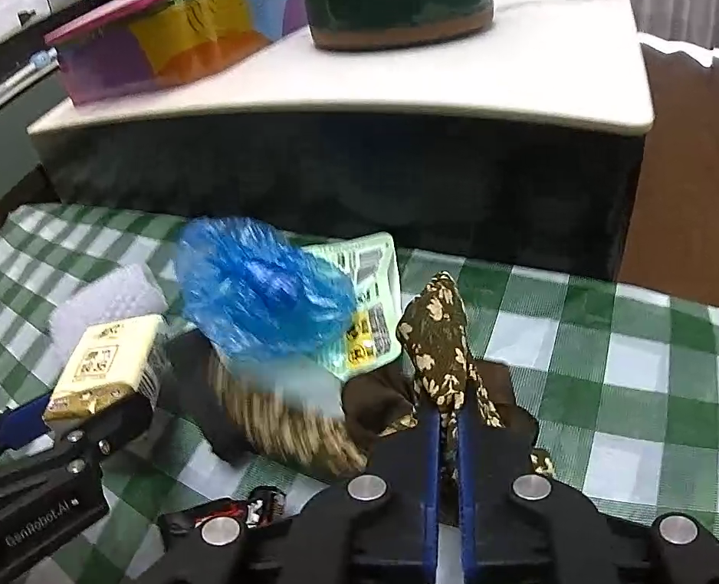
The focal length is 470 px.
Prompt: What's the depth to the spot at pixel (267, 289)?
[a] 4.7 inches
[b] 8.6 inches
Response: [b] 8.6 inches

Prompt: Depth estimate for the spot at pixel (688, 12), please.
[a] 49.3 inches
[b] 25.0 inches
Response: [a] 49.3 inches

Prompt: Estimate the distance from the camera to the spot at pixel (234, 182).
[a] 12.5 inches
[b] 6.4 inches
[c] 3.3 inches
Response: [a] 12.5 inches

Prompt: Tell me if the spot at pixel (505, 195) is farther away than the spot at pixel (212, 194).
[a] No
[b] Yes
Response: [a] No

